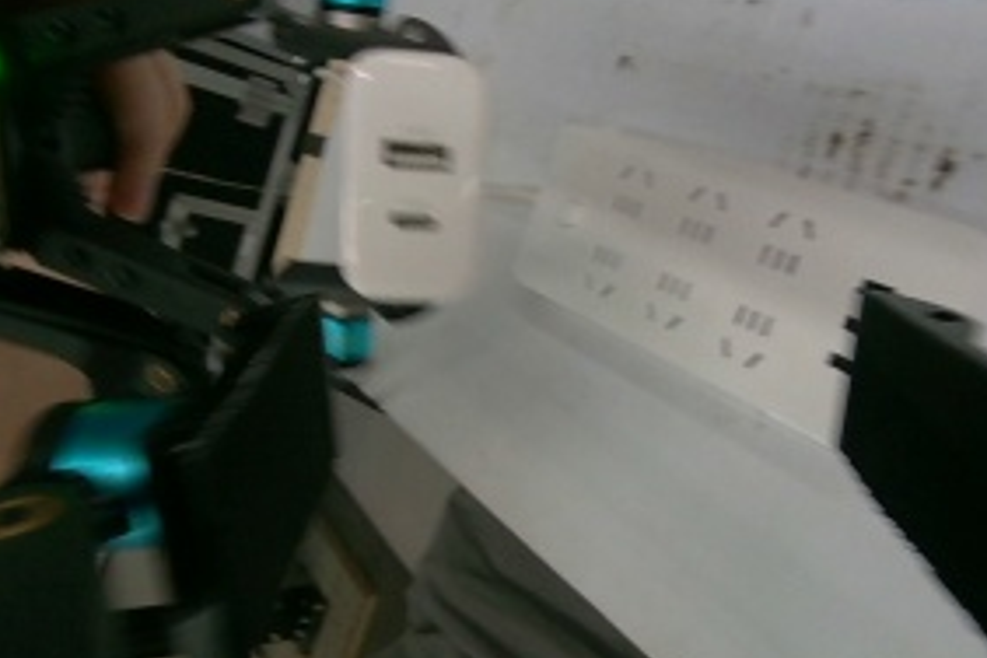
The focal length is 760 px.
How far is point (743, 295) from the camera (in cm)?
30.5
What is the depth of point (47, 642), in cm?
5.1
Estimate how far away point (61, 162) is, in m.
0.169
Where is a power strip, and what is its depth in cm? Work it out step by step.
Pixel: (708, 253)
Endpoints: (725, 391), (796, 178)
Apparent span = √((796 − 725)² + (391 − 178)²) = 225 px
Real span ≈ 8.8 cm
Distance from the camera = focal length × real span ÷ apparent span = 760 × 8.8 ÷ 225 = 29.7 cm
